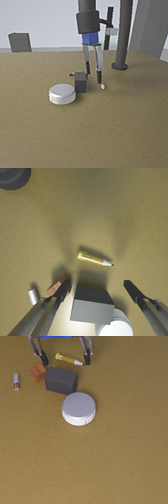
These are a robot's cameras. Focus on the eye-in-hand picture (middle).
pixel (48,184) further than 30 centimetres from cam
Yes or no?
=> No.
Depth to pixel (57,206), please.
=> 18.3 centimetres.
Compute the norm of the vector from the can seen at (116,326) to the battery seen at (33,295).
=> 18.9 centimetres.
